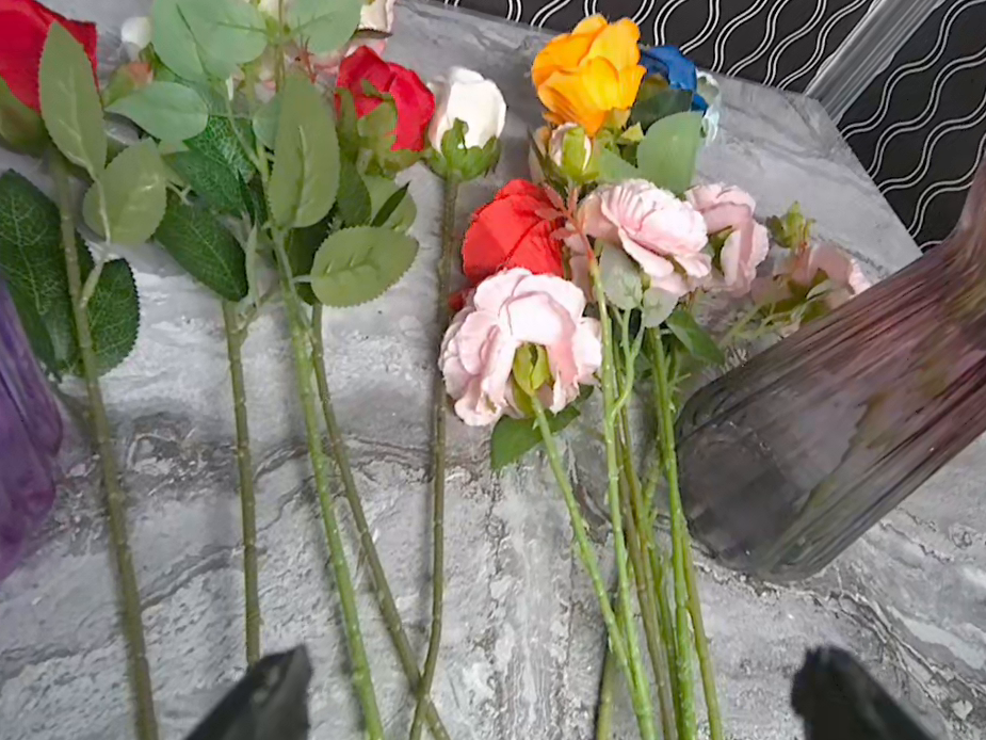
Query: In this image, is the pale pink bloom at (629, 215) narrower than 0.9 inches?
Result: No
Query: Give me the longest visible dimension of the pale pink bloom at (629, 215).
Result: Roughly 2.6 inches
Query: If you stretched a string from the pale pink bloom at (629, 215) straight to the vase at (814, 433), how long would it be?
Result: Roughly 4.9 inches
